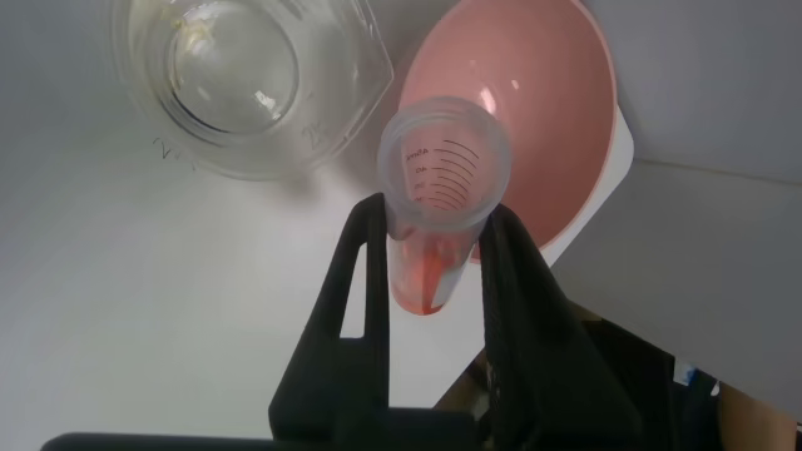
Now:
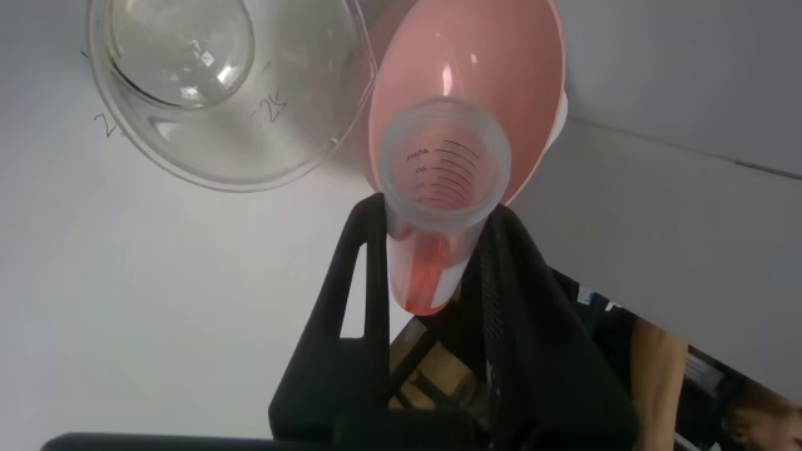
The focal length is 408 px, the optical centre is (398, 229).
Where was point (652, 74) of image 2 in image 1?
[723, 94]
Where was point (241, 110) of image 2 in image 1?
[284, 136]
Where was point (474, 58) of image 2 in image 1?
[515, 83]
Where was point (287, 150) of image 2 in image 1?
[328, 178]
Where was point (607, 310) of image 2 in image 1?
[713, 394]
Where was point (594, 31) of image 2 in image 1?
[649, 57]
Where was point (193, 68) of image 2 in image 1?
[242, 98]
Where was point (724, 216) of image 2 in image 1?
out of view
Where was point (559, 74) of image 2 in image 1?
[607, 93]
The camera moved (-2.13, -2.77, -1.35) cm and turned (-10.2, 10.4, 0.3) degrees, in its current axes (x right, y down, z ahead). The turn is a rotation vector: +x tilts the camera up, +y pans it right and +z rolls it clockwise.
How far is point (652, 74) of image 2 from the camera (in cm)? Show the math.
Match in image 1: (723, 94)
Lens distortion: small
Corrected for the turn = (723, 94) rotated by (10.2, -10.4, -0.3) degrees = (633, 28)
Parallax in y = 28 - 74 = -46 px
Pixels from centre = 28 - 229 = -201 px
Depth = (focal length × move down - pixels from centre × move ahead) / parallax = (408 × (-2.77) - (-201) × (-1.35)) / (-46) = (-1130.16 - 271.35) / (-46) = -1401.51 / (-46) = 30.5 cm
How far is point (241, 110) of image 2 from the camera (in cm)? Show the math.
Match in image 1: (284, 136)
Lens distortion: small
Corrected for the turn = (284, 136) rotated by (10.2, -10.4, -0.3) degrees = (188, 46)
Parallax in y = 46 - 110 = -64 px
Pixels from centre = 46 - 229 = -183 px
Depth = (focal length × move down - pixels from centre × move ahead) / parallax = (408 × (-2.77) - (-183) × (-1.35)) / (-64) = (-1130.16 - 247.05) / (-64) = -1377.21 / (-64) = 21.5 cm
